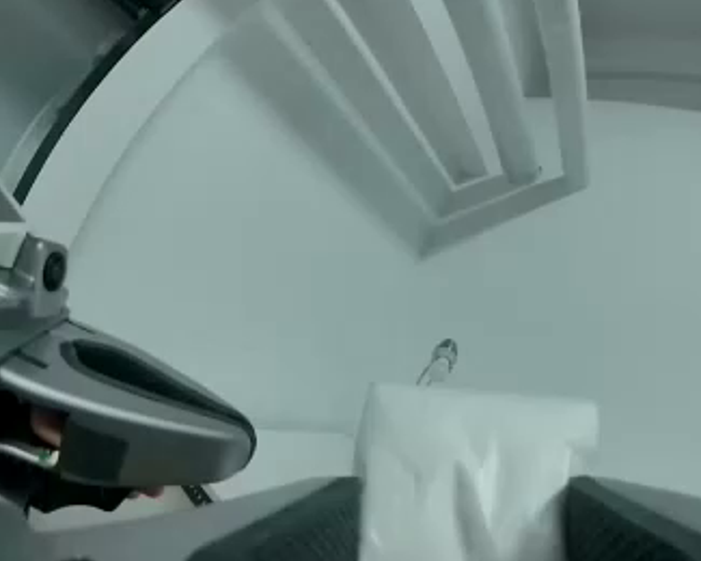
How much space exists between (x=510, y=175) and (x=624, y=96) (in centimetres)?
83.3

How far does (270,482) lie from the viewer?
0.60 metres

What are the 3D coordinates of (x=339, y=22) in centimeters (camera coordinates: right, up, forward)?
(-7.3, 72.5, 83.7)

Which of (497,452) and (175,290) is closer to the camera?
(497,452)

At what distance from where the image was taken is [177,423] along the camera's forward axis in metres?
0.12

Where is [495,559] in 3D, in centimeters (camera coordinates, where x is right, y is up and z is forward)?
(3.6, -8.0, 6.7)

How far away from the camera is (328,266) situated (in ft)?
3.23

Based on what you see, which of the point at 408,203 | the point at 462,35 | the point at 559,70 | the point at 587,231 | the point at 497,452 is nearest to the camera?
the point at 497,452

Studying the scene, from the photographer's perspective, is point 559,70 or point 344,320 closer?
point 559,70

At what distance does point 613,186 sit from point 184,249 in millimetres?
1264

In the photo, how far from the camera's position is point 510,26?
120.4 cm

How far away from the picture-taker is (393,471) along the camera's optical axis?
94mm

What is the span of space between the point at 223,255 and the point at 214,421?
0.70 meters

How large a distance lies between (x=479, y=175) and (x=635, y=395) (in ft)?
3.29

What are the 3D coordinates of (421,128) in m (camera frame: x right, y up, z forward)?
(0.232, 0.556, 1.127)

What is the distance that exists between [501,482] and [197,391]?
138mm

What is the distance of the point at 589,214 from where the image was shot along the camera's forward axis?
0.88 metres

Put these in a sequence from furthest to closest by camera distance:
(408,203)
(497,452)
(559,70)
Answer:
(408,203)
(559,70)
(497,452)

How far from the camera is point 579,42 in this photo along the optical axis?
58.2 centimetres

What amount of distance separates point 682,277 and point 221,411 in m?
1.09

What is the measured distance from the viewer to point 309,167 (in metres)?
0.89

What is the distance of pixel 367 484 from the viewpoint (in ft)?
0.31

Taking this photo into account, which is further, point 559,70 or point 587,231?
point 587,231
